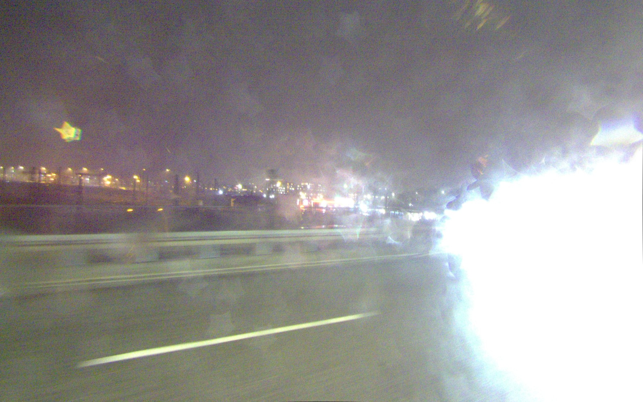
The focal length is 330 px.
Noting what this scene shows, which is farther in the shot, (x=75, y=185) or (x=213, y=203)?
(x=75, y=185)

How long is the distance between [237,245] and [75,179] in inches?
1353

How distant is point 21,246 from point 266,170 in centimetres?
1631

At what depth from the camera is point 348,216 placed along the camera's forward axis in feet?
42.7

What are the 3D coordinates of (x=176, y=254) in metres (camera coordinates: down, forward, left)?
(1.15, 7.76, 3.46)

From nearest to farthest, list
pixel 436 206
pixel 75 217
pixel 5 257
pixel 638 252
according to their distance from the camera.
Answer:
pixel 5 257, pixel 75 217, pixel 638 252, pixel 436 206

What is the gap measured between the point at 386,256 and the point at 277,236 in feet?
9.91

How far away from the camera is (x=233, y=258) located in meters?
7.67

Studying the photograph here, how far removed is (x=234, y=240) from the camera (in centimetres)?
787

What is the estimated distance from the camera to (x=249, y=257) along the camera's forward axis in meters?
7.92

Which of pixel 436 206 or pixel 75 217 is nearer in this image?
pixel 75 217

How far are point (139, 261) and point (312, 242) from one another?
4.67m

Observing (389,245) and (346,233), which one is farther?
(389,245)

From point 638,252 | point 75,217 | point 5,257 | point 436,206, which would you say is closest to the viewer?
point 5,257

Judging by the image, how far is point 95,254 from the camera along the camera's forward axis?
7.50 m

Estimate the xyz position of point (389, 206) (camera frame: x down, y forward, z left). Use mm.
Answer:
(134, 14069, -2804)

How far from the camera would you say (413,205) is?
1483cm

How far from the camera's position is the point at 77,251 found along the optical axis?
7.50 metres

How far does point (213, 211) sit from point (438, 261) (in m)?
6.86

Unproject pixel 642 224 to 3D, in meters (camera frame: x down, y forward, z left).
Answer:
(0.76, 12.27, -11.86)

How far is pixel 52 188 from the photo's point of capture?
3223 cm

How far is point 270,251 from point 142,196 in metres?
18.1

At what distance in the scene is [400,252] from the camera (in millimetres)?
9656
